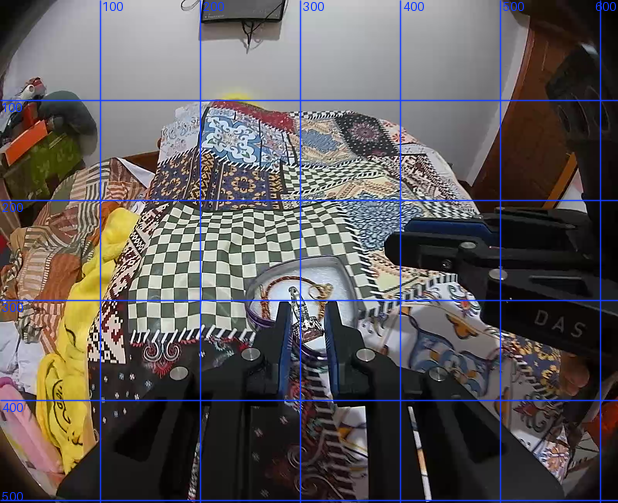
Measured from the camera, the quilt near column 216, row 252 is 9.4 in away.
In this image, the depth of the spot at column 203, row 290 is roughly 8.4 in.
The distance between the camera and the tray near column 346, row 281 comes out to 8.5 in.
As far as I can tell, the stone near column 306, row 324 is 7.4 in from the camera.
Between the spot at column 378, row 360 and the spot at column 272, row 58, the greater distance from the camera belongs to the spot at column 272, row 58.
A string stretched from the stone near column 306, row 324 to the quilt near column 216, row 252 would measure 4.8 in.
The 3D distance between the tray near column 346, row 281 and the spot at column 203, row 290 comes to 5.4 in.
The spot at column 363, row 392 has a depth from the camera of 2.6 in.
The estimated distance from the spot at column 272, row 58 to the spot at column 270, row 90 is 7.3 in.
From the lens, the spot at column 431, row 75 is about 42.4 in away.
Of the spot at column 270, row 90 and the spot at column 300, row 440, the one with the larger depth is the spot at column 270, row 90.
